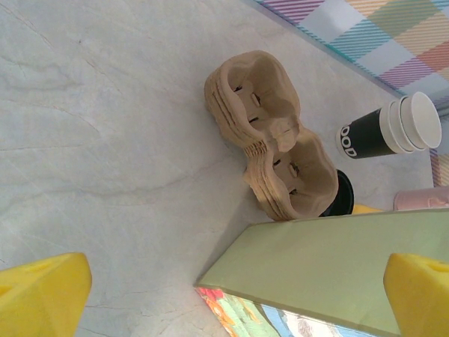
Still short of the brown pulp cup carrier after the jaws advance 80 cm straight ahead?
No
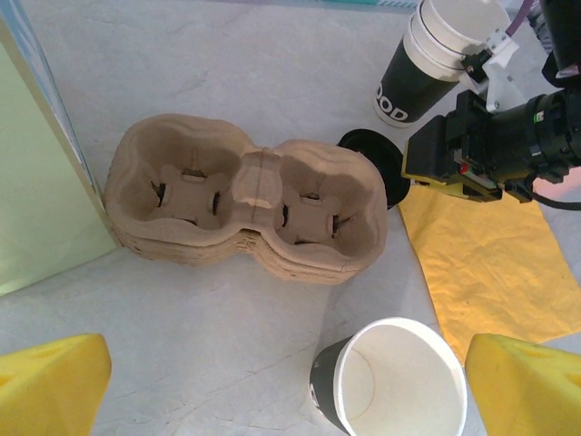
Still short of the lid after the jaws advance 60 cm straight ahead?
No
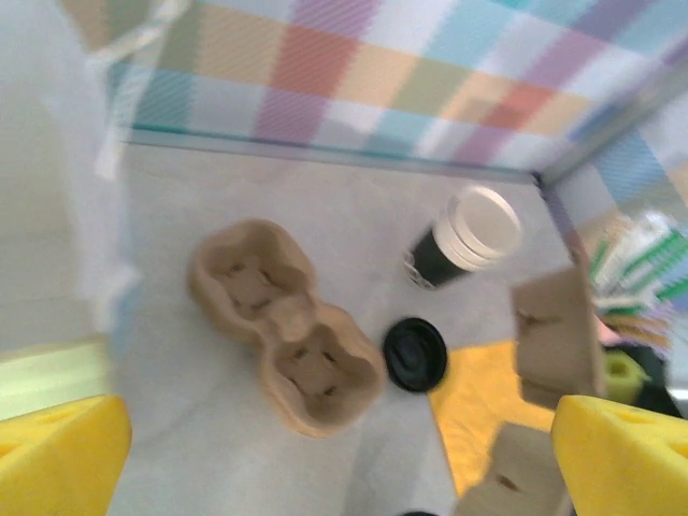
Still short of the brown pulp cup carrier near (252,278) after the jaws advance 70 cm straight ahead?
No
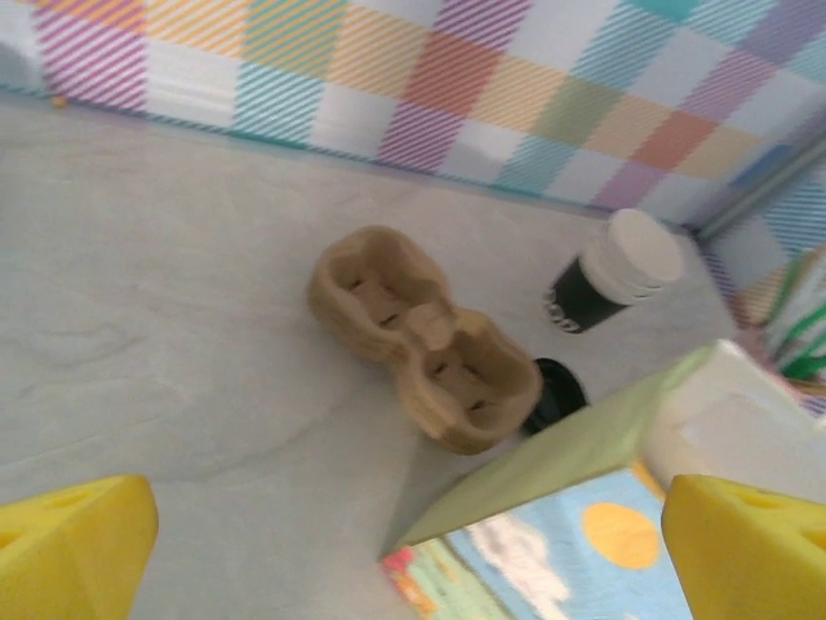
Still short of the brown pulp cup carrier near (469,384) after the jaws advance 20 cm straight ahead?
Yes
